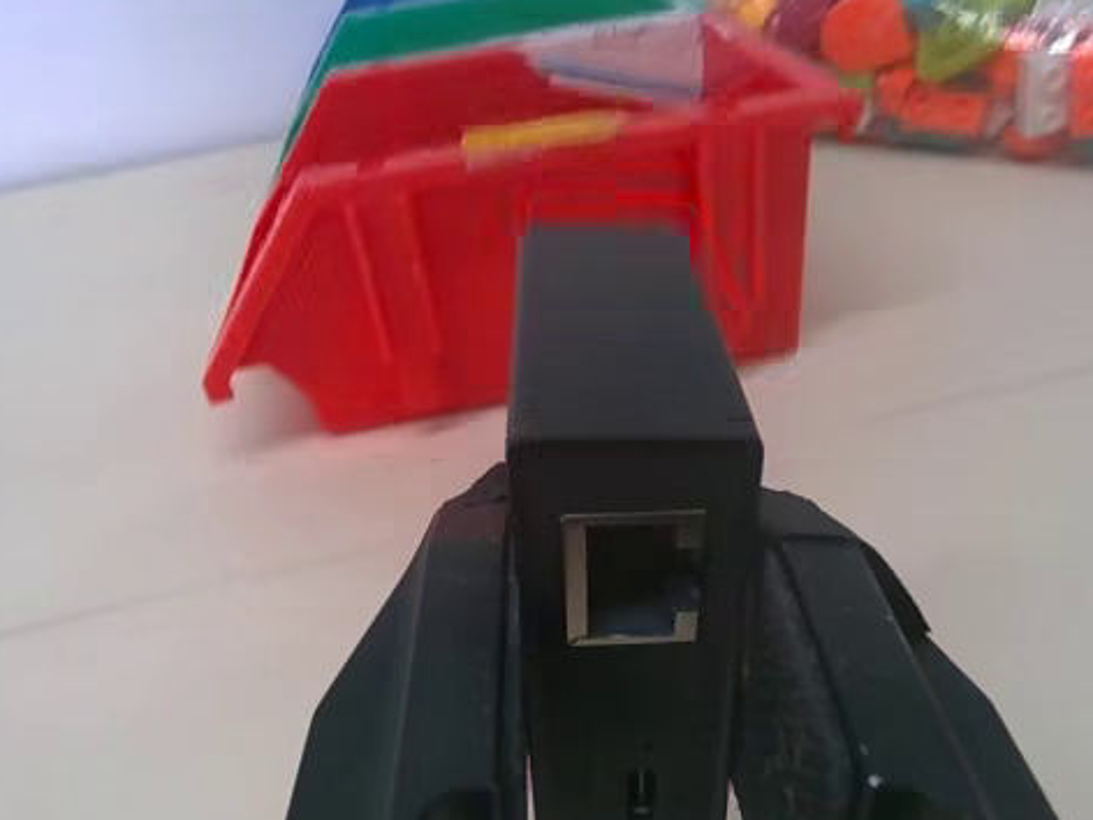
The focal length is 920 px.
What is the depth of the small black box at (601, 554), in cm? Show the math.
Actual size ≈ 1.9 cm
Edges: (515, 554), (756, 554)
Apparent size = 756 - 515 = 241 px
Depth = focal length * actual size / apparent size = 920 * 1.9 / 241 = 7.3 cm
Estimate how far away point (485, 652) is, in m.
0.066
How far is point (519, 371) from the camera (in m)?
0.080
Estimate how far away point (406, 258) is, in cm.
26.1
